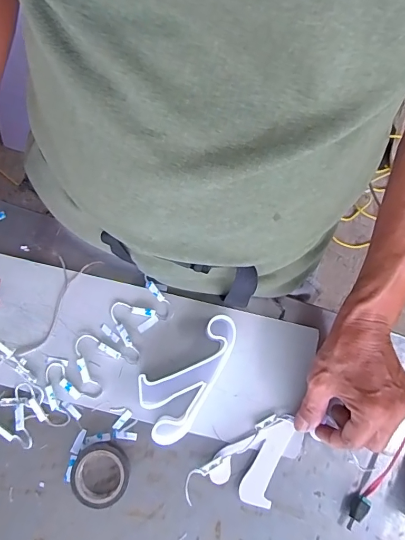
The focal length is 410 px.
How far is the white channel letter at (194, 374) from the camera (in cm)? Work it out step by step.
Opposite edges: (140, 406), (236, 328)
Physical size ≈ 12.8 cm
Size in the image = √((236 - 140)² + (406 - 328)²) = 124 px
Distance from the camera = focal length · physical size / size in the image = 410 · 12.8 / 124 = 42.3 cm
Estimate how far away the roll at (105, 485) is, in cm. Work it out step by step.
Opposite edges: (101, 441), (101, 509)
Physical size ≈ 6.8 cm
Size in the image = 509 - 441 = 68 px
Distance from the camera = focal length · physical size / size in the image = 410 · 6.8 / 68 = 41.0 cm
